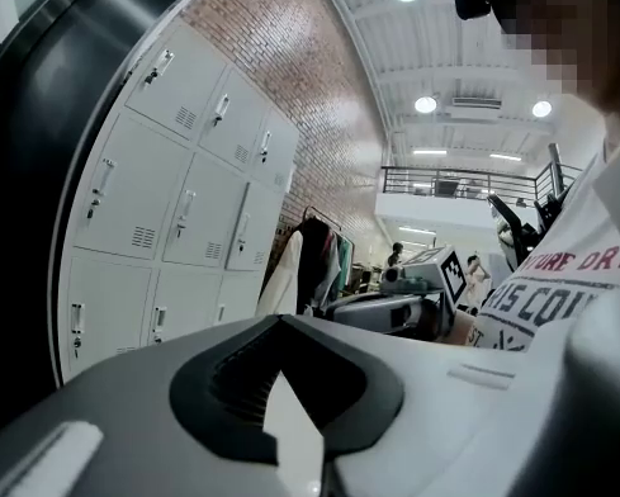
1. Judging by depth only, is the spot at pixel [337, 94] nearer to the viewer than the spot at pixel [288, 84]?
No
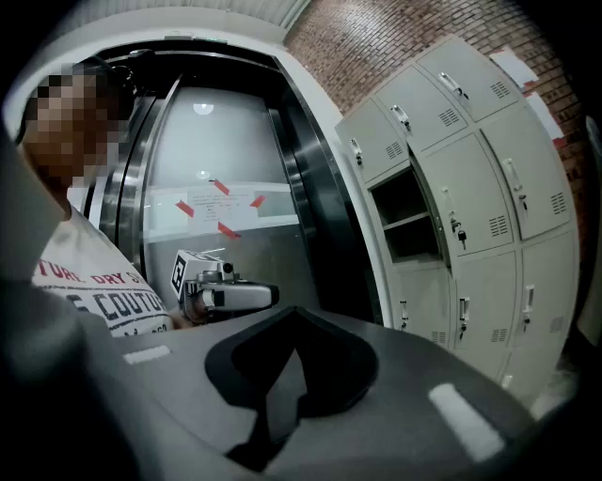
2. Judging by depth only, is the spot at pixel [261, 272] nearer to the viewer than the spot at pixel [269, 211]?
Yes
